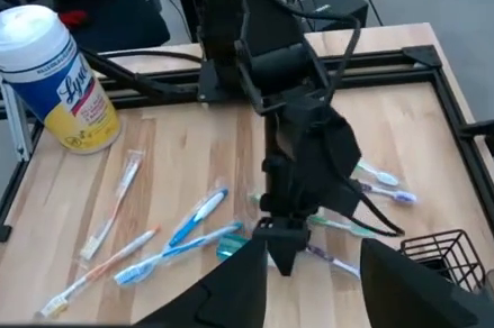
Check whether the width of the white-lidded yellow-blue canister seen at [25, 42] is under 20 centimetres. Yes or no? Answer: Yes.
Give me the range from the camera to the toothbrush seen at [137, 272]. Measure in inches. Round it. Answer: About 19 inches from the camera.
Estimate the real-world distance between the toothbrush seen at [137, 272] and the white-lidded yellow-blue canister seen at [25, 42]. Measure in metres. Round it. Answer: They're about 0.34 metres apart.
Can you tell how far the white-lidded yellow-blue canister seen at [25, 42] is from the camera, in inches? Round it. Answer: Roughly 19 inches.
